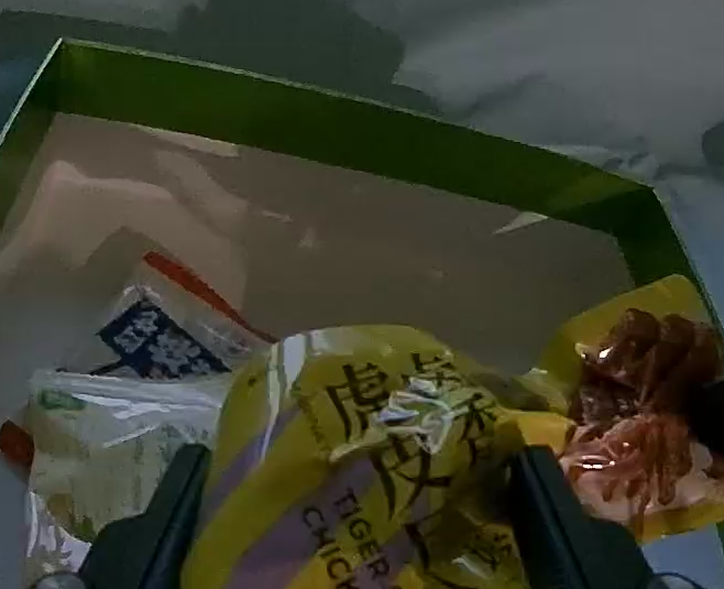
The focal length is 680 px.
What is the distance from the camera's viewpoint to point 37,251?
22.6 cm

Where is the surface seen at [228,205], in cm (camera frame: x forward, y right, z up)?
(27.2, -5.5, 3.7)

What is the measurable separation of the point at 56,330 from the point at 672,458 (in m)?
0.196

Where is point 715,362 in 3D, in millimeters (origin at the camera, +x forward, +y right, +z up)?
(158, 92, -18)

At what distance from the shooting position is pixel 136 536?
8.9 cm

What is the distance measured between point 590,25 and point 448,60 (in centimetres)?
12.3

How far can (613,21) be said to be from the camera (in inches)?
17.41

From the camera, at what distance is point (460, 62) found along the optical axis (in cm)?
40.8

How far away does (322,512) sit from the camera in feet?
0.307

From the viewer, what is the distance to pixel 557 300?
1.024 feet

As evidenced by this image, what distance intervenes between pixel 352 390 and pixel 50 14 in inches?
12.66

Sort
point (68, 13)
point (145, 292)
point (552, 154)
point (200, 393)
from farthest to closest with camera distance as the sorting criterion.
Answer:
point (68, 13) → point (552, 154) → point (145, 292) → point (200, 393)

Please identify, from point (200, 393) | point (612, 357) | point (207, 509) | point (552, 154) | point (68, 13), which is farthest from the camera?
point (68, 13)

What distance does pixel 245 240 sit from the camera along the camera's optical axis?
274mm

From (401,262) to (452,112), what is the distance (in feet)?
0.482

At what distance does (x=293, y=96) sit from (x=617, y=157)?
282mm

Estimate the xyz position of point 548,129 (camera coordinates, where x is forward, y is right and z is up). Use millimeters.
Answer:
(427, 124, 110)

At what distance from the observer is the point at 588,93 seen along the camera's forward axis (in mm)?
451

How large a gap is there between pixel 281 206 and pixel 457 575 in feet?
0.665

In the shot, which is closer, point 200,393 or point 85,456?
point 85,456

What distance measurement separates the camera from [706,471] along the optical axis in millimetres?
154

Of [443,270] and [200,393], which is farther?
[443,270]

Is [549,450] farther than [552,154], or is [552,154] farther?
[552,154]
